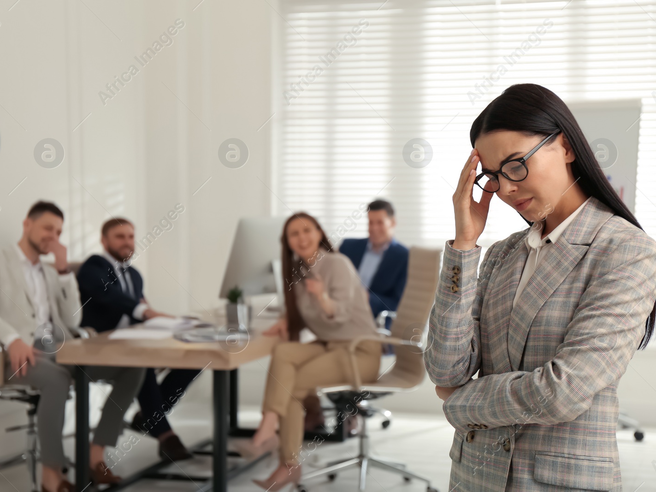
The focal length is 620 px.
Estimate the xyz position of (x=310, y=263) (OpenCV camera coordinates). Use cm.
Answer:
(-9, 9, 325)

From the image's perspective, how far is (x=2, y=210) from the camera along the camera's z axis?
10.5 ft

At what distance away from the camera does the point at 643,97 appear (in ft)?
10.8

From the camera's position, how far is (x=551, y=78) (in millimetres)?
3316

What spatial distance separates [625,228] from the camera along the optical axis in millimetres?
1062

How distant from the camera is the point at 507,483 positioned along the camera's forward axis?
1078 mm

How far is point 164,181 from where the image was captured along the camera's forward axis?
136 inches

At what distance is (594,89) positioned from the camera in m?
3.30

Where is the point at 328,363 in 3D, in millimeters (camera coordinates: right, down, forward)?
(5, 595, 3158)

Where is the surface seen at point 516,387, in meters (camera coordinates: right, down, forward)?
(0.31, 0.24, 1.04)

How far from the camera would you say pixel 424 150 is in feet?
10.9

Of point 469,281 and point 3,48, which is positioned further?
point 3,48

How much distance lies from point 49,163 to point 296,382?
1.78 m

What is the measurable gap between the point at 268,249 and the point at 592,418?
7.94ft

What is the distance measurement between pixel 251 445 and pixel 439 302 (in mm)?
2396

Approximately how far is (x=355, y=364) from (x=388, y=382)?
7.6 inches

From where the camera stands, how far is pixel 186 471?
3353 millimetres

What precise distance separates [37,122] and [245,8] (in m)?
1.28

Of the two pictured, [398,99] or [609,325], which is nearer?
[609,325]

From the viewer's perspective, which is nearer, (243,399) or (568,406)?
(568,406)

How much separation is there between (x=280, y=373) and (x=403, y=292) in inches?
29.9
